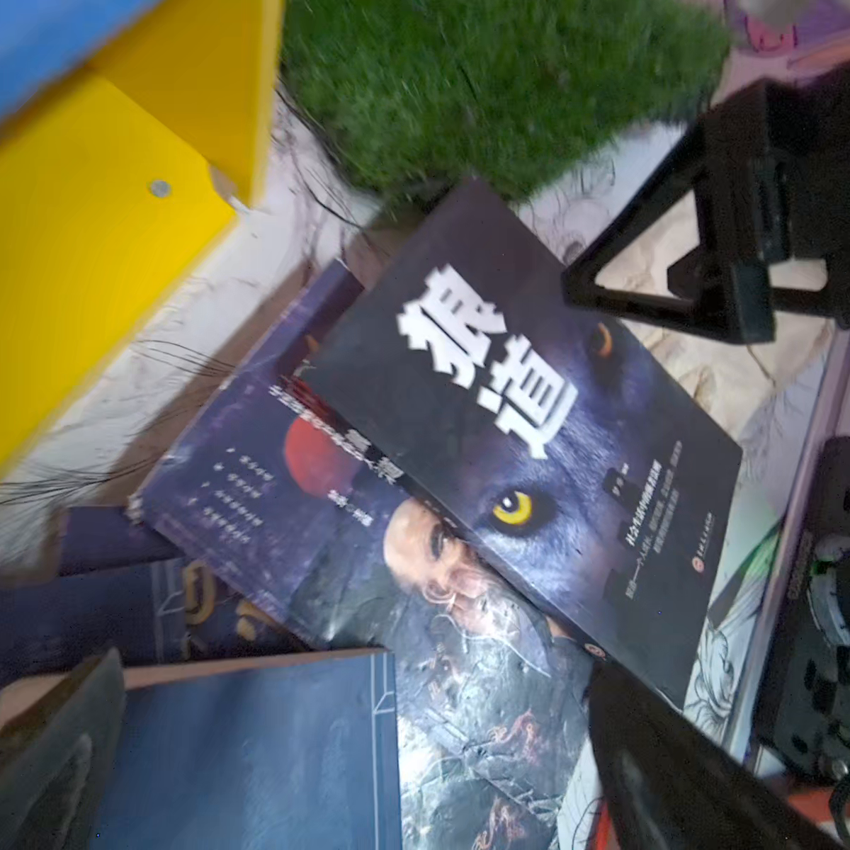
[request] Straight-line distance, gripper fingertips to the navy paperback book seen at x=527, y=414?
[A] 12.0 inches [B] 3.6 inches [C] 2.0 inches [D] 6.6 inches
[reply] D
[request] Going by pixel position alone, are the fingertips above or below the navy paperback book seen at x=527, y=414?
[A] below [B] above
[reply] A
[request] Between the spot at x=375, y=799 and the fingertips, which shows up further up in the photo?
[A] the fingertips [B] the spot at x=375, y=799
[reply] A
